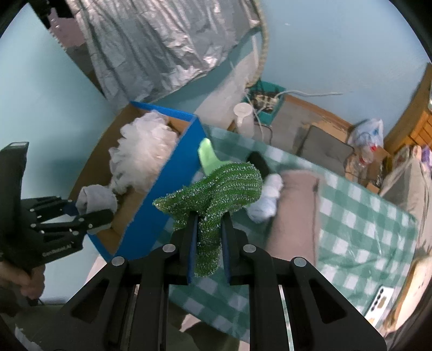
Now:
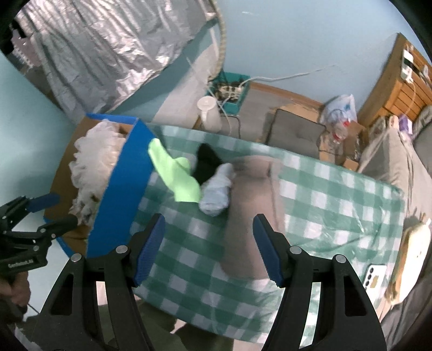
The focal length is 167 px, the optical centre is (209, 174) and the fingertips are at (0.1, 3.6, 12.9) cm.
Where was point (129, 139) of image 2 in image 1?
[184, 135]
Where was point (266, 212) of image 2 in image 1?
[307, 225]
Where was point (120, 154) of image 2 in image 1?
[174, 149]
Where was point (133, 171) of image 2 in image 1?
[179, 168]
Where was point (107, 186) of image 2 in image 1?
[156, 179]
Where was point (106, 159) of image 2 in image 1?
[153, 150]
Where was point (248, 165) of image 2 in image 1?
[298, 179]
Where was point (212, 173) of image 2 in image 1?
[262, 182]
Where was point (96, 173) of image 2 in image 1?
[139, 163]
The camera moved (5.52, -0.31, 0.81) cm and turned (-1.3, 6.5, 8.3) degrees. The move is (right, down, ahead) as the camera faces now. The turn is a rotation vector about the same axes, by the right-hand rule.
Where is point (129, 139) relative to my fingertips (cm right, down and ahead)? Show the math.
Match in image 1: (184, 135)
Lens distortion: too large to triangulate
Depth by eye ~ 25.5 cm
Right of the camera ~ -13.5 cm
Down from the camera ~ -6.0 cm
From the fingertips = (right, down, depth) - fingertips = (-13.5, -6.0, 25.5) - (0.1, 3.6, 12.9) = (-13.6, -9.6, 12.6) cm
Would the fingertips close on that exact spot? no
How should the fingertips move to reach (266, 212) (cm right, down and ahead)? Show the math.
Match in image 1: (307, 225)
Lens distortion: too large to triangulate
Depth by eye ~ 24.2 cm
Right of the camera ~ 8.9 cm
Down from the camera ~ 5.8 cm
From the fingertips = (right, down, depth) - fingertips = (8.9, 5.8, 24.2) - (0.1, 3.6, 12.9) = (8.8, 2.2, 11.3) cm
Would the fingertips close on that exact spot? no
